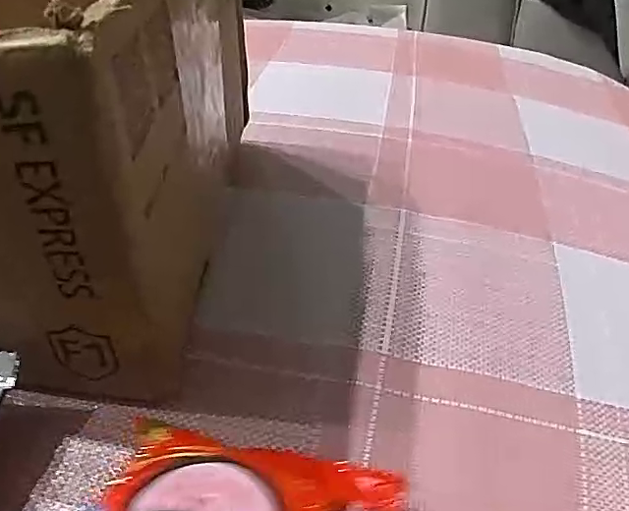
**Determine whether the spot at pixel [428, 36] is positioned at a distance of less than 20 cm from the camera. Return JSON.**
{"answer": false}

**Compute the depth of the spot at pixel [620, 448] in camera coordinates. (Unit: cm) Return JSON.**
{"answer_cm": 18.6}

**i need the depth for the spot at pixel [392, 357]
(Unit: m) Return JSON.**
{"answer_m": 0.210}

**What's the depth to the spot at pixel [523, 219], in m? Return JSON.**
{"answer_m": 0.288}

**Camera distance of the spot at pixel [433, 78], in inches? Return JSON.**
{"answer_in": 16.8}

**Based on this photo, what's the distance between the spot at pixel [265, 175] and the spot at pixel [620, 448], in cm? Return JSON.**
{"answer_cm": 20.3}

